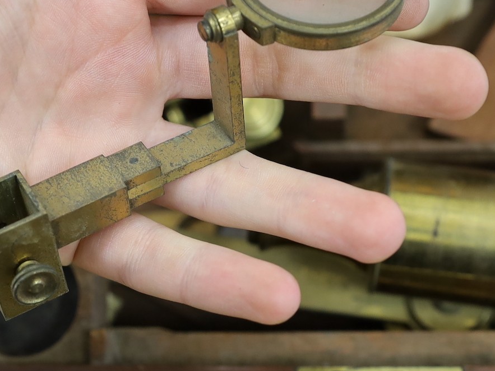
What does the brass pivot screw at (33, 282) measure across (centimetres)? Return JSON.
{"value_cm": 1.3}
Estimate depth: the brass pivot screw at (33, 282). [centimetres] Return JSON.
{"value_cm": 29.0}
